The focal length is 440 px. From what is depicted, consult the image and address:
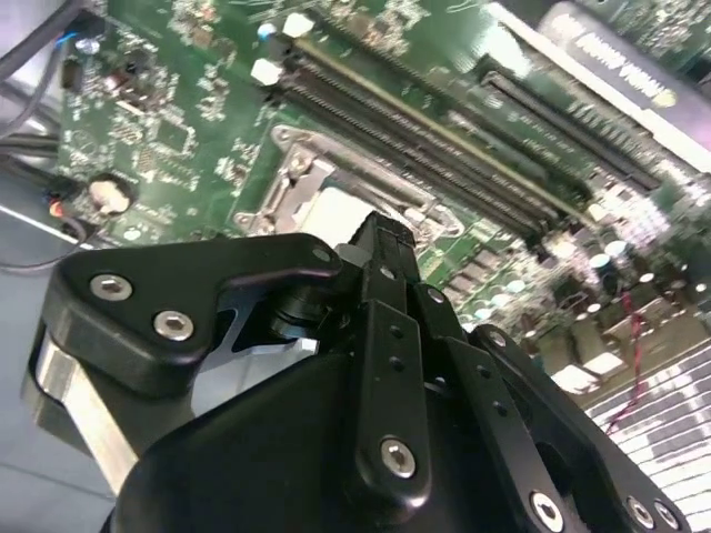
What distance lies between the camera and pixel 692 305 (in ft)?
0.699

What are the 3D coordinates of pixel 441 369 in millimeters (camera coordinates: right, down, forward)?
(20, 24, 101)

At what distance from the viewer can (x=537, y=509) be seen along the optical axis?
0.064 metres

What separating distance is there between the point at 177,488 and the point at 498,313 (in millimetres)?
230

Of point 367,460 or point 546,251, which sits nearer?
point 367,460

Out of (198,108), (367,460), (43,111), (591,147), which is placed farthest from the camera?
(43,111)

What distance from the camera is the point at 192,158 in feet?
0.709

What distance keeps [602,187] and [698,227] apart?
0.053m

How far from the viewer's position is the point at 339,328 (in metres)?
0.113

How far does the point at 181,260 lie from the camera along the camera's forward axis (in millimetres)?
87

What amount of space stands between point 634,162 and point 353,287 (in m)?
0.140

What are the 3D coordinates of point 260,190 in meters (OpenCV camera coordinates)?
(-0.047, -0.037, 0.223)

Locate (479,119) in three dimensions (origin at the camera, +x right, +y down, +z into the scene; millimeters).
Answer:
(53, -60, 184)

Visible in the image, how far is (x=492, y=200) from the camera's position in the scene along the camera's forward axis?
0.208m

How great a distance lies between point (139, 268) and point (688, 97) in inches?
5.09

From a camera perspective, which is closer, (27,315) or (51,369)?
(51,369)

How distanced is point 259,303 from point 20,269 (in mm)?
190

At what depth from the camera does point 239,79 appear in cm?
18.8

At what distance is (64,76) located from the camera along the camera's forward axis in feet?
0.634

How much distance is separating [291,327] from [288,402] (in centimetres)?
3.9

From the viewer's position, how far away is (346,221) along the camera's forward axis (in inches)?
8.59

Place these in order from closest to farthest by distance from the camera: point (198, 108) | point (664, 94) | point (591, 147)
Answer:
point (664, 94)
point (591, 147)
point (198, 108)

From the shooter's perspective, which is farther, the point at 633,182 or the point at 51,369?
the point at 633,182
